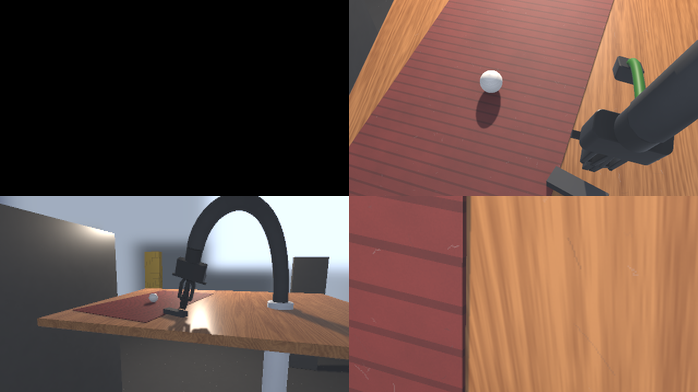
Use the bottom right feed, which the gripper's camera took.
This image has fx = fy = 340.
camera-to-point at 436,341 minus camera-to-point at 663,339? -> Subtracting the depth of the point at 663,339 from that of the point at 436,341 gives 3.5 cm.
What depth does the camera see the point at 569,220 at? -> Relative to the camera, the point at 569,220 sits at a depth of 11.4 cm.
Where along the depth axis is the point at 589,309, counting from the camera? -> The depth at the point at 589,309 is 12.1 cm.
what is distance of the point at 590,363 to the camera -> The point at 590,363 lies at roughly 12.8 cm from the camera.
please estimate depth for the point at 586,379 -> The point at 586,379 is at a depth of 13.1 cm.
